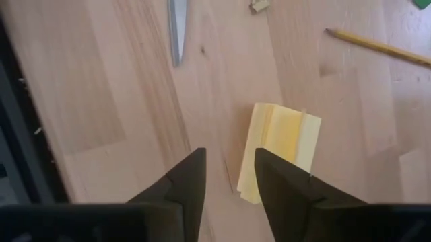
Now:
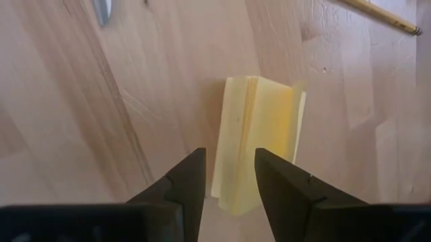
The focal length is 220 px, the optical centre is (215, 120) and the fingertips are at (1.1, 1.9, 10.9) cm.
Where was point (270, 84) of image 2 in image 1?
[284, 110]
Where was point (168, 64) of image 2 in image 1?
[214, 92]
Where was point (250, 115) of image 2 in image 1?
[266, 132]
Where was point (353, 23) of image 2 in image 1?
[373, 63]
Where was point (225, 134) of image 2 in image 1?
[251, 144]
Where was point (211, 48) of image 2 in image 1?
[246, 82]
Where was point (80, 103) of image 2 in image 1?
[156, 114]
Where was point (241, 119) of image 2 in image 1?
[261, 134]
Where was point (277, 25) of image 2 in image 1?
[298, 65]
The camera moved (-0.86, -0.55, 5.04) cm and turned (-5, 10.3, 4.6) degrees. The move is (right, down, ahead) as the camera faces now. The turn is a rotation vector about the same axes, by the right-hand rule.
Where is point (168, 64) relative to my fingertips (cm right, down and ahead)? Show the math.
Match in image 1: (214, 92)
Lens distortion: small
Corrected for the turn = (214, 92) rotated by (5, -10.3, -4.6) degrees = (171, 73)
Disparity in y = 73 - 64 = 9 px, too small to triangulate
Depth ≈ 12.5 cm
Right of the camera = (x - centre x) × depth / focal length = (168 - 215) × 12.5 / 220 = -2.7 cm
Down from the camera = (y - centre y) × depth / focal length = (64 - 120) × 12.5 / 220 = -3.2 cm
From the fingertips = (right, down, depth) - fingertips = (-2.7, -3.2, 12.5) - (1.1, 1.9, 10.9) = (-3.8, -5.1, 1.6) cm
Between the fingers? no
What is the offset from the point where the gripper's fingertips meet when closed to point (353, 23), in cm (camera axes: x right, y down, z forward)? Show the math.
Match in image 1: (373, 63)
Lens distortion: small
Corrected for the turn = (373, 63) rotated by (5, -10.3, -4.6) degrees = (317, 39)
Disparity in x = 317 - 353 = -36 px
Pixels from centre = 317 - 215 = 102 px
Depth = (focal length × move right - pixels from centre × move ahead) / disparity = (220 × (-0.86) - 102 × 5.04) / (-36) = (-189.2 - 514.08) / (-36) = -703.28 / (-36) = 19.5 cm
Right of the camera ≈ 12.5 cm
Down from the camera ≈ -8.7 cm
From the fingertips = (right, down, depth) - fingertips = (12.5, -8.7, 19.5) - (1.1, 1.9, 10.9) = (11.4, -10.6, 8.6) cm
Between the fingers? no
